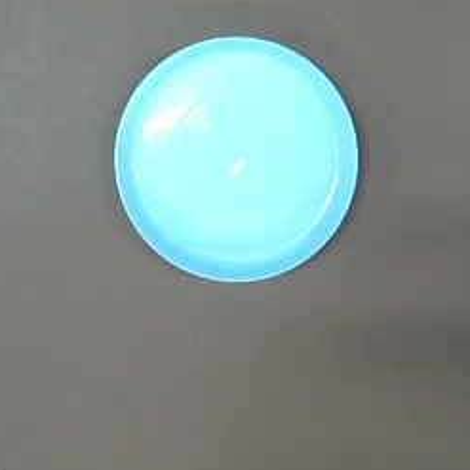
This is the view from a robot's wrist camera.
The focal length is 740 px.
[request] distance camera the light blue plate
Roughly is fine.
[reply] Close to 57 cm.
[request] I'm curious how wide the light blue plate is. Roughly is fine.
[reply] Probably around 18 cm.
